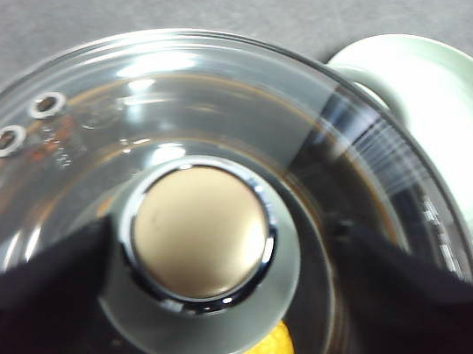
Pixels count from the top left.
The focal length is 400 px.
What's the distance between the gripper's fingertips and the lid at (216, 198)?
It measures 0.014 meters.

